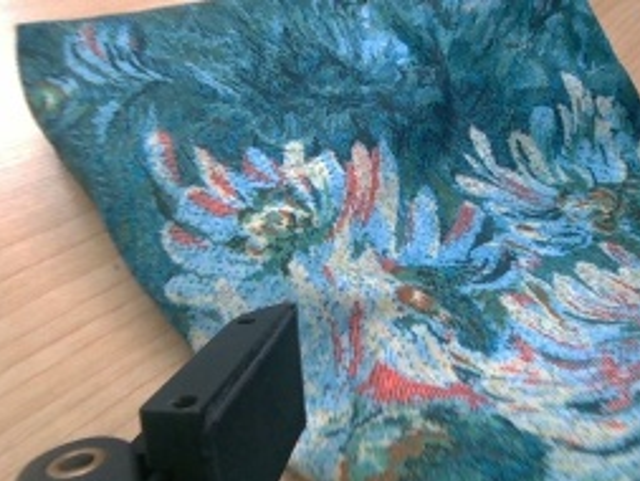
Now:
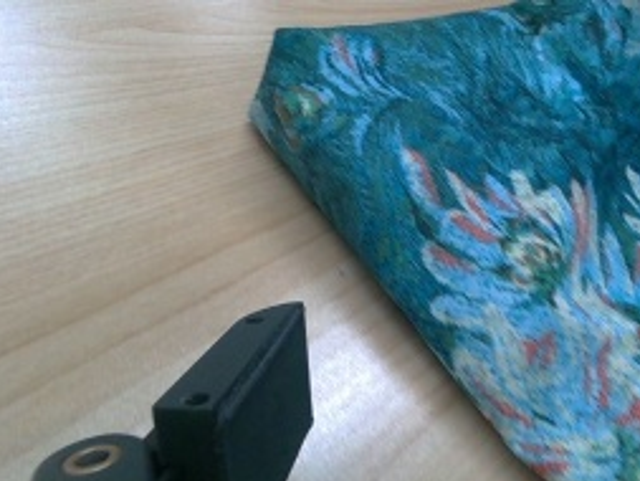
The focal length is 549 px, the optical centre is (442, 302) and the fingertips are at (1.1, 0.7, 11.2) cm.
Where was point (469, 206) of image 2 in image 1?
[212, 181]
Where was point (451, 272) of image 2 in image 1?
[186, 250]
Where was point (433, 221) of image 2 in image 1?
[172, 200]
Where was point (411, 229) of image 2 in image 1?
[151, 211]
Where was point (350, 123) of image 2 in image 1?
[92, 111]
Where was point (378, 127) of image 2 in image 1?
[128, 113]
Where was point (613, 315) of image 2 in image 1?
[372, 277]
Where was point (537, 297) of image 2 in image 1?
[270, 266]
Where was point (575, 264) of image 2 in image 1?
[342, 229]
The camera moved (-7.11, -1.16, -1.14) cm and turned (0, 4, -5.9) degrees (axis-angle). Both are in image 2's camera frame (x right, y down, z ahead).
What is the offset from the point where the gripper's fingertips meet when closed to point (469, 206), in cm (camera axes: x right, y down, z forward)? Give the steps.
In image 1: (212, 181)
Lens distortion: small
With the camera's turn undone = (212, 181) rotated by (0, -4, 5.9) degrees = (180, 151)
Parallax in x = 180 - 469 = -289 px
Pixels from centre = 180 - 442 = -262 px
Depth = (focal length * move right - pixels from centre * move ahead) / parallax = (549 * (-7.11) - (-262) * (-1.14)) / (-289) = (-3903.39 - 298.68) / (-289) = -4202.07 / (-289) = 14.5 cm
Right of the camera = (x - centre x) * depth / focal length = (469 - 442) * 14.5 / 549 = 0.7 cm
Down from the camera = (y - centre y) * depth / focal length = (206 - 302) * 14.5 / 549 = -2.5 cm
Offset = (right, down, depth) - fingertips = (0.7, -2.5, 14.5) - (1.1, 0.7, 11.2) = (-0.4, -3.2, 3.3) cm
If I closed now, would that point be between the fingertips? no
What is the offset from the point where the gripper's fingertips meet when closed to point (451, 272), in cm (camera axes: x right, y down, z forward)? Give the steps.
In image 1: (186, 250)
Lens distortion: small
With the camera's turn undone = (186, 250) rotated by (0, -4, 5.9) degrees = (145, 219)
Parallax in x = 145 - 451 = -306 px
Pixels from centre = 145 - 442 = -297 px
Depth = (focal length * move right - pixels from centre * move ahead) / parallax = (549 * (-7.11) - (-297) * (-1.14)) / (-306) = (-3903.39 - 338.58) / (-306) = -4241.97 / (-306) = 13.9 cm
Right of the camera = (x - centre x) * depth / focal length = (451 - 442) * 13.9 / 549 = 0.2 cm
Down from the camera = (y - centre y) * depth / focal length = (272 - 302) * 13.9 / 549 = -0.8 cm
Offset = (right, down, depth) - fingertips = (0.2, -0.8, 13.9) - (1.1, 0.7, 11.2) = (-0.9, -1.5, 2.7) cm
If I closed now, would that point be between the fingertips? no
